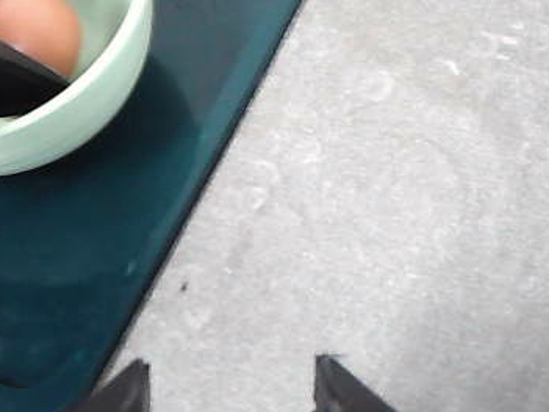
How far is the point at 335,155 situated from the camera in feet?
0.938

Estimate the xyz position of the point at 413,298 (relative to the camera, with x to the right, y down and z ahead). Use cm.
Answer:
(4.9, 3.3, 25.6)

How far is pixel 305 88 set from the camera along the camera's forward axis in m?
0.303

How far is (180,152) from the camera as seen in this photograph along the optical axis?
287 millimetres

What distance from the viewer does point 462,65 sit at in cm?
30.3

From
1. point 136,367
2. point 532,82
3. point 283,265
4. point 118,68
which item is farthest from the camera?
point 532,82

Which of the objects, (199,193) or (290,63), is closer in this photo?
(199,193)

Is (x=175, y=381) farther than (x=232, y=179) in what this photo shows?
No

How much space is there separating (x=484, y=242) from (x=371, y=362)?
0.062 metres

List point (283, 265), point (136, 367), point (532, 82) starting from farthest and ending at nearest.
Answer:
1. point (532, 82)
2. point (283, 265)
3. point (136, 367)

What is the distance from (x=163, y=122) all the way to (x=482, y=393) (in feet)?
0.526

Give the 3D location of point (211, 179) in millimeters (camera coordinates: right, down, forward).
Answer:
(-25, -11, 284)

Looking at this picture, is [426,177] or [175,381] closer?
[175,381]

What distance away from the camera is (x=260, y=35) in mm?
309

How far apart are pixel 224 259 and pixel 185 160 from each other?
0.046 metres

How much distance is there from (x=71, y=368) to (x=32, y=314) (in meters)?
0.029

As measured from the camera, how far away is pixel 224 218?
275mm

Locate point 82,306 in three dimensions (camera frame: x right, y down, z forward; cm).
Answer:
(-7.1, 3.7, 25.8)

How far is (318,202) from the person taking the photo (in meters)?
0.276

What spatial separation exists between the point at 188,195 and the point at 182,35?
0.274ft

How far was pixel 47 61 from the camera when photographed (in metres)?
0.271

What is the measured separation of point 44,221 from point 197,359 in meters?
0.085

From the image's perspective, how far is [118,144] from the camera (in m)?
0.291
